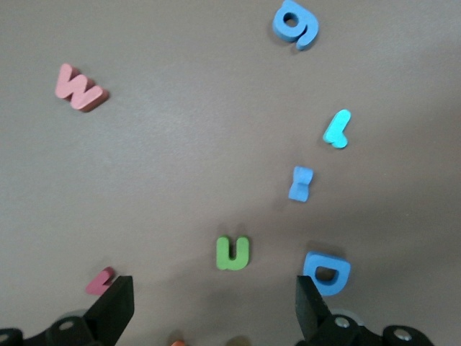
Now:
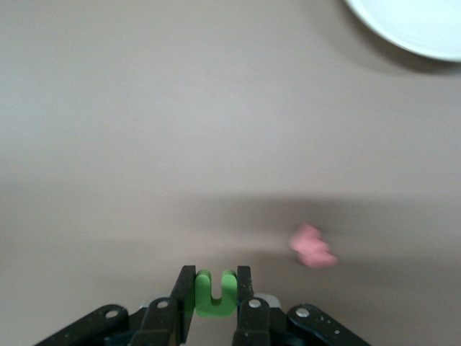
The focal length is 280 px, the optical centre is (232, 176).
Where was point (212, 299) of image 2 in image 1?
moved
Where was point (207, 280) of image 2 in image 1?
moved
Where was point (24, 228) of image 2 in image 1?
out of view
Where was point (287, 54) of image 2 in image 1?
out of view
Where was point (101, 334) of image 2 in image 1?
on the gripper
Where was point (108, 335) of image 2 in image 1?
on the gripper
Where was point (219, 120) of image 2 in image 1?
out of view
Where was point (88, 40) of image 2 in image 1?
out of view
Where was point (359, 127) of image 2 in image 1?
out of view
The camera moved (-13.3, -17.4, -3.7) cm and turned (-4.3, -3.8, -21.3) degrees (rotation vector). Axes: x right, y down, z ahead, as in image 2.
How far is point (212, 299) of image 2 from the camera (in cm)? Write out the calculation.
In image 1: it moved, so can't triangulate
Depth: about 15.4 cm
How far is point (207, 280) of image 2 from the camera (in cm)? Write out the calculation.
In image 1: it moved, so can't triangulate
Depth: about 15.3 cm
